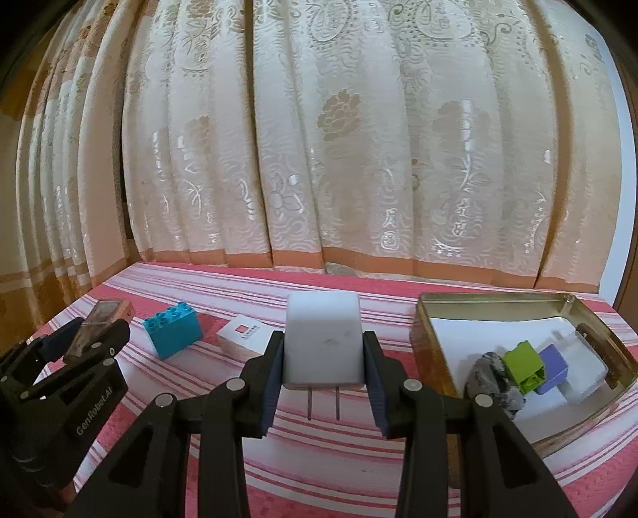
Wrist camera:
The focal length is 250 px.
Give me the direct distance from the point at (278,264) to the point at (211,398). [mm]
375mm

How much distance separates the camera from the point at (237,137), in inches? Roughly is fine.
13in

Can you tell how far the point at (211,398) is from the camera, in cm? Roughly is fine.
7cm

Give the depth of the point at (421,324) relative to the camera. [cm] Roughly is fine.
22cm

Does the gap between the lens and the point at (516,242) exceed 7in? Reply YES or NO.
YES

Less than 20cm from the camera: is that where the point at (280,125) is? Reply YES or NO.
NO

